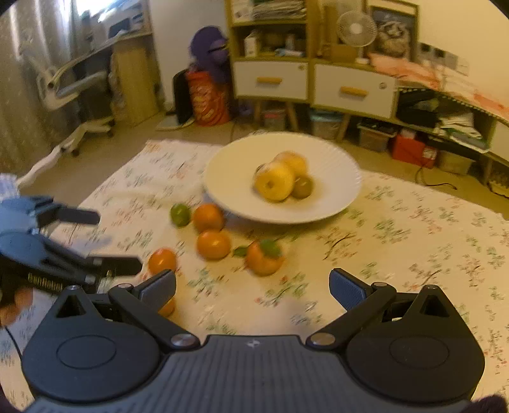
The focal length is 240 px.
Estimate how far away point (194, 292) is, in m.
0.233
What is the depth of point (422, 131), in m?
0.804
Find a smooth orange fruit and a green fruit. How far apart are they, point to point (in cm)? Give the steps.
Smooth orange fruit: at (212, 244), depth ≈ 25.1 cm
Green fruit: at (181, 213), depth ≈ 29.3 cm
Offset in the image plane ≈ 5.9 cm
Depth offset = 29.3 − 25.1 = 4.2 cm
Straight-line distance = √(offset in the image plane² + depth offset²) = √(5.9² + 4.2²) = 7.2 cm
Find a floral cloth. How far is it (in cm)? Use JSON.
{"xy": [403, 234], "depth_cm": 25.7}
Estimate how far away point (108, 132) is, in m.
1.462
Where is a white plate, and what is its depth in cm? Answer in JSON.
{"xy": [228, 174], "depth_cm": 33.4}
